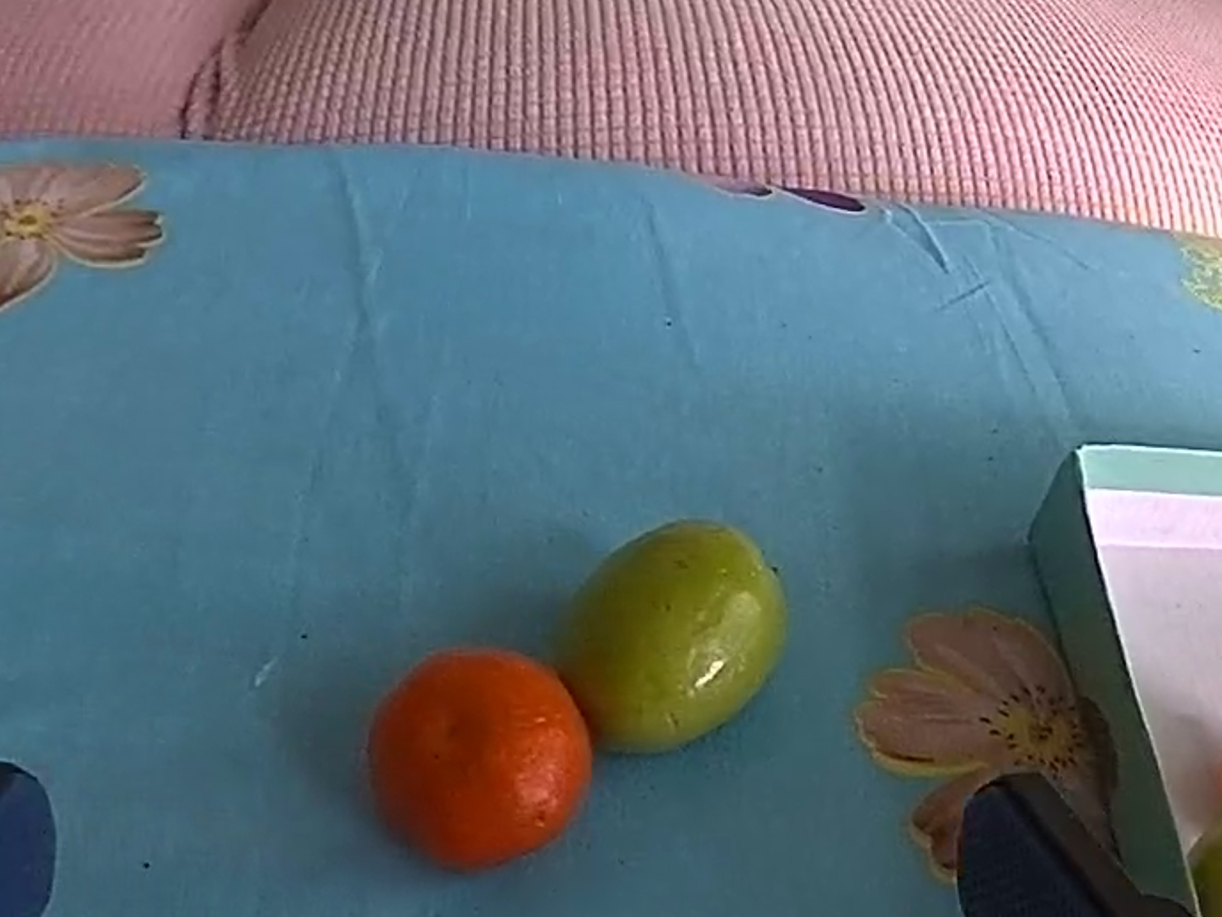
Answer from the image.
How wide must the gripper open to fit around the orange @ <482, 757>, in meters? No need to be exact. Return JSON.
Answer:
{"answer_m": 0.04}
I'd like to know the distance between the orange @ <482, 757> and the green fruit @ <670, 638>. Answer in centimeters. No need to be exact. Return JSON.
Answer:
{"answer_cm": 4}
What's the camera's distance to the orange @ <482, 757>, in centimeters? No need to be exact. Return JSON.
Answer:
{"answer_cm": 18}
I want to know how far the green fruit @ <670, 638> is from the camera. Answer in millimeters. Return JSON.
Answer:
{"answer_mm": 194}
